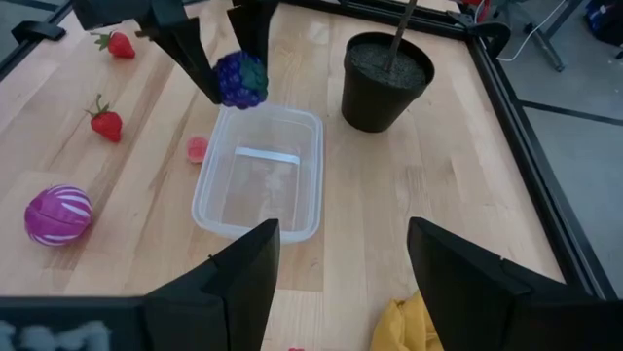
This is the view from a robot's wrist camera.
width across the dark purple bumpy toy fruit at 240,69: 4 centimetres
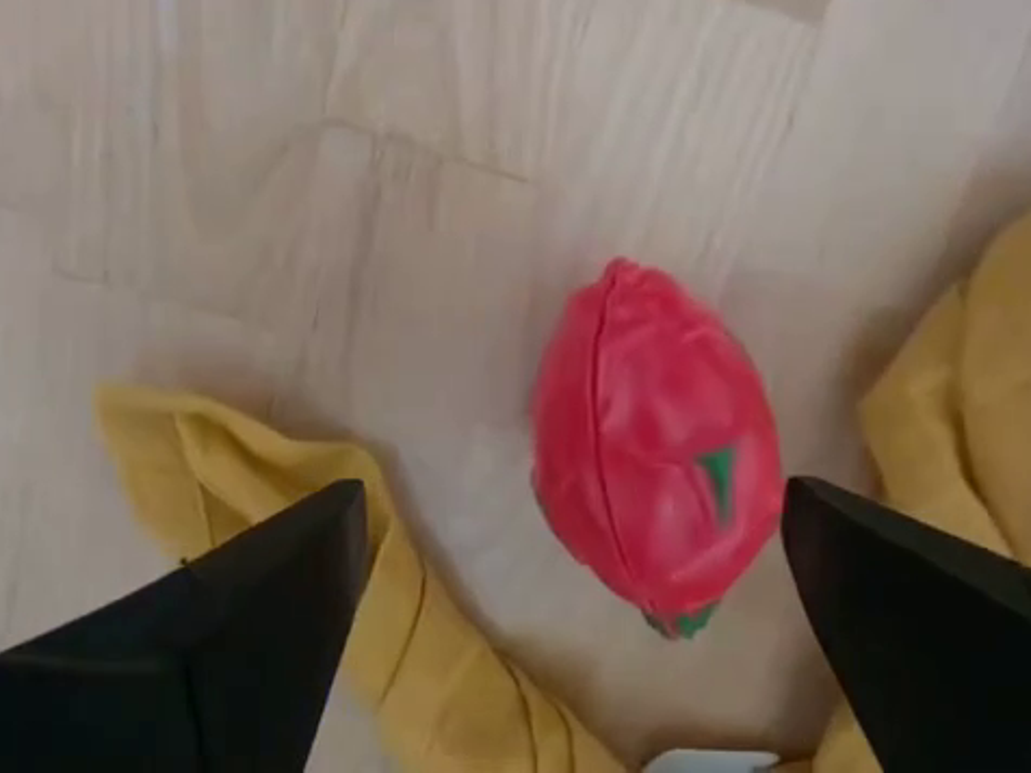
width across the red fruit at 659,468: 5 centimetres
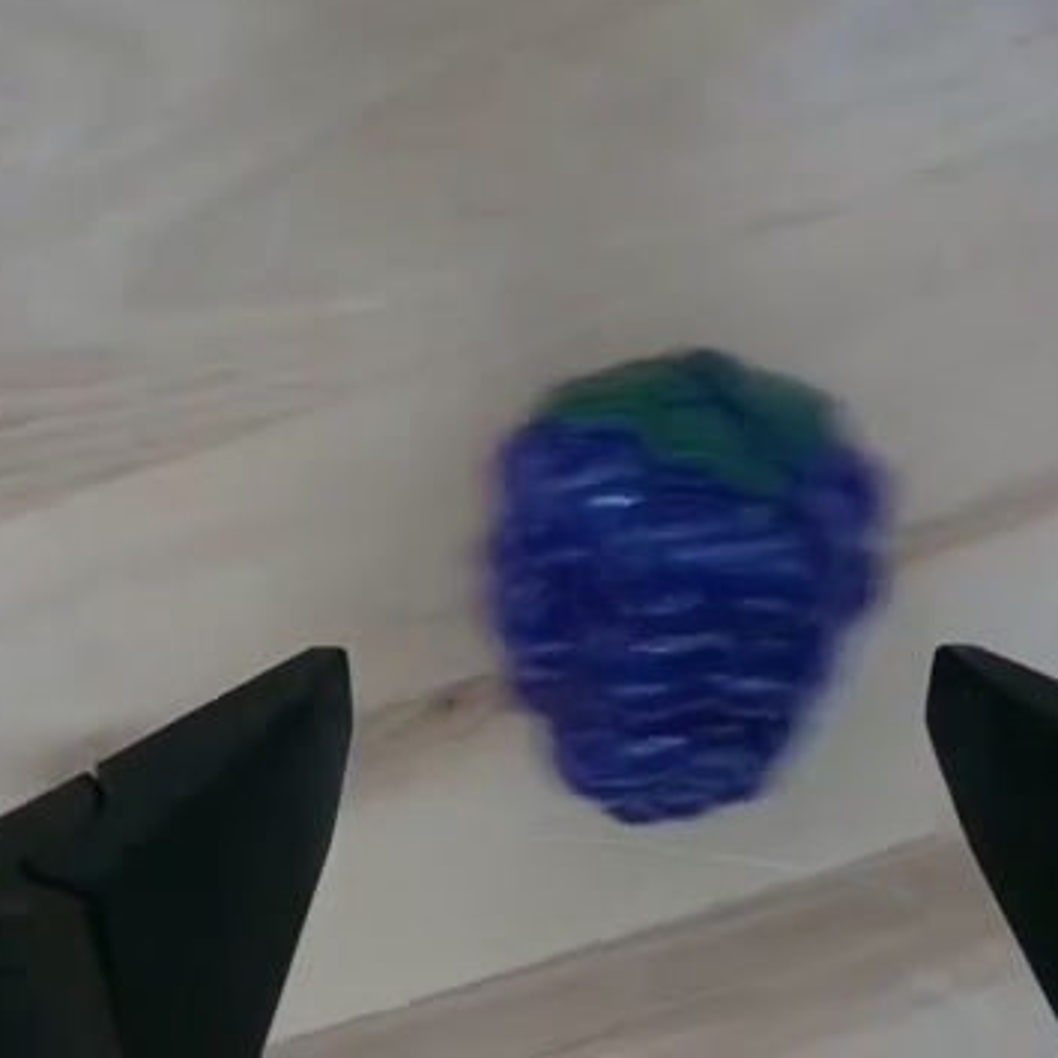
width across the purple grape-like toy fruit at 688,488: 4 centimetres
